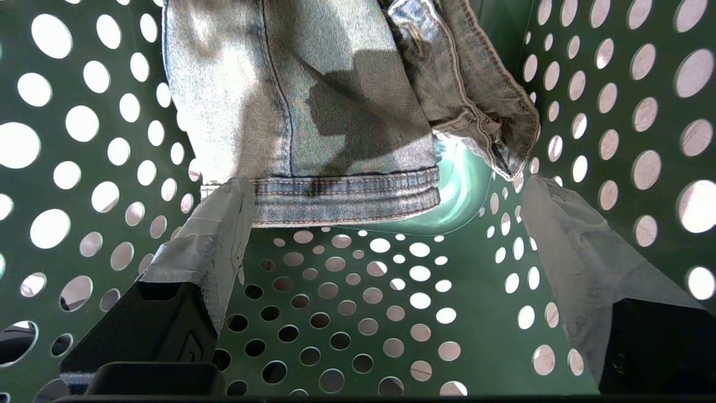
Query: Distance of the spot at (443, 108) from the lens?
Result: 22.2 cm
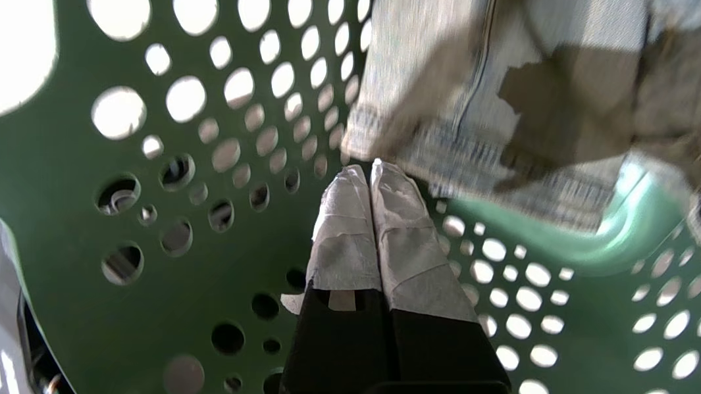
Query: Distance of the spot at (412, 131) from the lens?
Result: 23.1 cm
